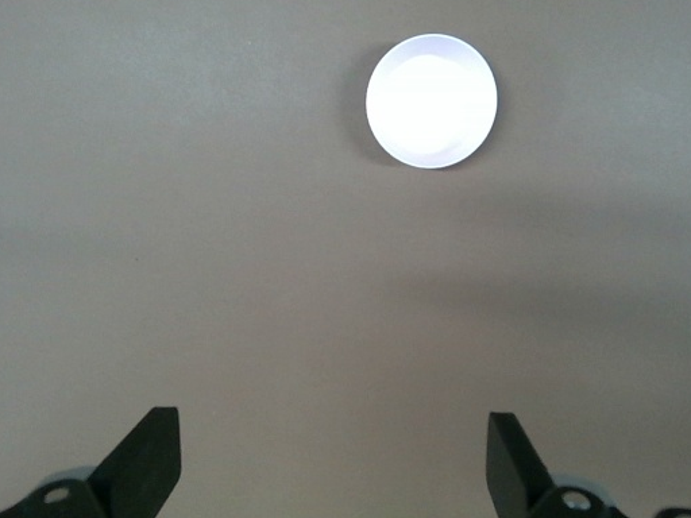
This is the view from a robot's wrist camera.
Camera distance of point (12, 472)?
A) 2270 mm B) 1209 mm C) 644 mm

C)

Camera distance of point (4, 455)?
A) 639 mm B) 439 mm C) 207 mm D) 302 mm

A)

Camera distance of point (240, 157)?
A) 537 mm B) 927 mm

A)

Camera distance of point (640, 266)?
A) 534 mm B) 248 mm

A)

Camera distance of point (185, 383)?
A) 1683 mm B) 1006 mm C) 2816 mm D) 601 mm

D)

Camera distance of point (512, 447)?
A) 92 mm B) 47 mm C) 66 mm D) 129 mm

D)

